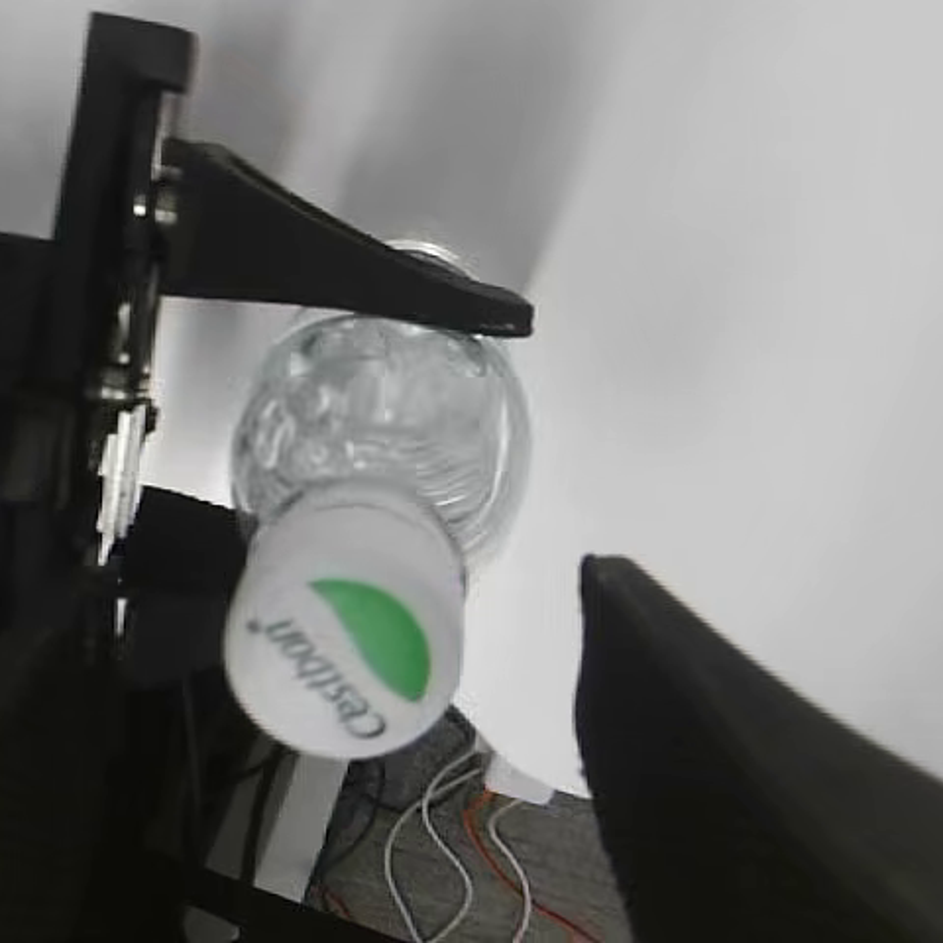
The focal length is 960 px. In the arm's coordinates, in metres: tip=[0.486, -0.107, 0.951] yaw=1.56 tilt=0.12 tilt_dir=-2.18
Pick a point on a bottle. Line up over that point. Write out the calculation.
Bottle: at (386, 423)
Where the gripper would land: (349, 637)
Gap right in the image ≈ 0.002 m
Gap up in the image ≈ 0.005 m
Image right, in the arm's axes = (cos(yaw), sin(yaw)) = (cos(1.56), sin(1.56)) = (0.011, 1.000)
Image up, in the arm's axes = (-sin(yaw), cos(yaw)) = (-1.000, 0.011)
Move = gap right · image right + gap up · image up = 0.002 · (0.011, 1.000) + 0.005 · (-1.000, 0.011) = (-0.005, 0.002) m
New position = tip + move = (0.486, -0.107) + (-0.005, 0.002) = (0.481, -0.105) m
Distance to move = √((-0.005)² + 0.002²) = 0.005 m
Lined up before the move (within 0.02 m)? 0.005 < 0.02, so yes
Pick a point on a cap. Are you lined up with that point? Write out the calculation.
Cap: at (344, 633)
Where the gripper would land: (349, 637)
Gap right in the image ≈ 0.000 m
Gap up in the image ≈ 0.001 m
Image right, in the arm's axes = (cos(yaw), sin(yaw)) = (cos(1.56), sin(1.56)) = (0.011, 1.000)
Image up, in the arm's axes = (-sin(yaw), cos(yaw)) = (-1.000, 0.011)
Move = gap right · image right + gap up · image up = 0.000 · (0.011, 1.000) + 0.001 · (-1.000, 0.011) = (-0.001, 0.000) m
New position = tip + move = (0.486, -0.107) + (-0.001, 0.000) = (0.485, -0.107) m
Distance to move = √((-0.001)² + 0.000²) = 0.001 m
Lined up (within 0.02 m)? 0.001 < 0.02, so yes
